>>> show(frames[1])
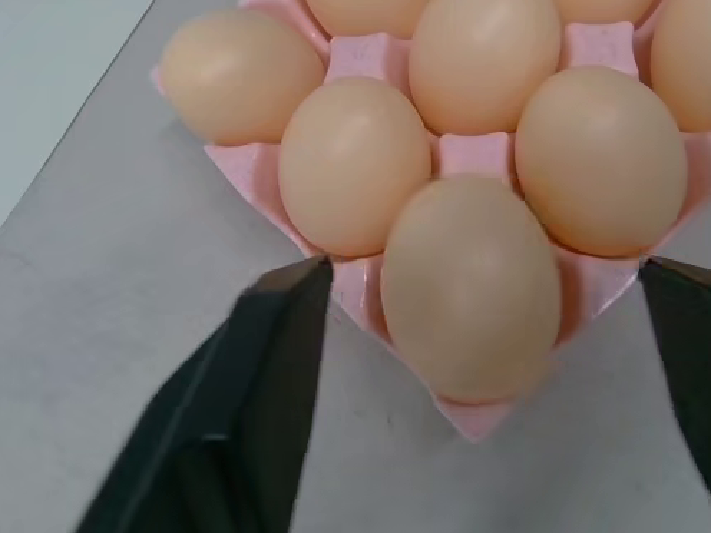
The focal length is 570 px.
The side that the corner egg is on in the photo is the right.
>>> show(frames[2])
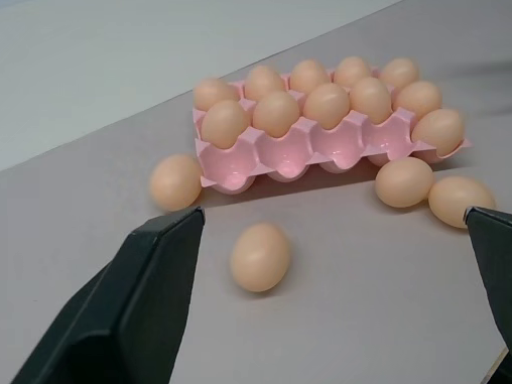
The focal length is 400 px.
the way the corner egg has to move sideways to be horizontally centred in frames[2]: left.
